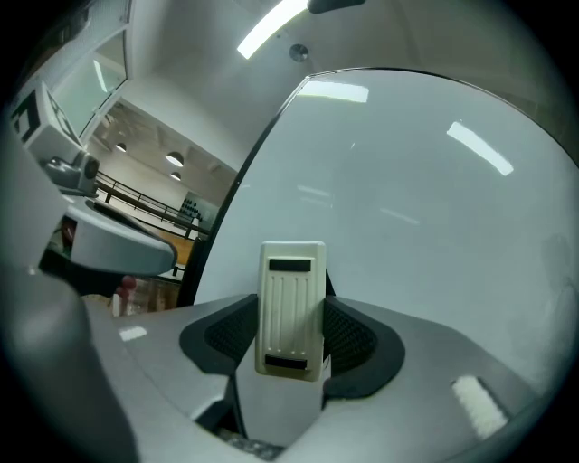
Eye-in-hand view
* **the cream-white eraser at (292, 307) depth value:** 9.3 cm
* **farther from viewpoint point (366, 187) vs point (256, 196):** point (256, 196)
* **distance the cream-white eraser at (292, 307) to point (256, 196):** 18.0 cm
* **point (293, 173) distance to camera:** 20.4 cm
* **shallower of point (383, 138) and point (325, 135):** point (383, 138)
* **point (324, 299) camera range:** 9.1 cm
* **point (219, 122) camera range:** 183.6 cm
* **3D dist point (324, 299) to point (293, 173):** 18.0 cm
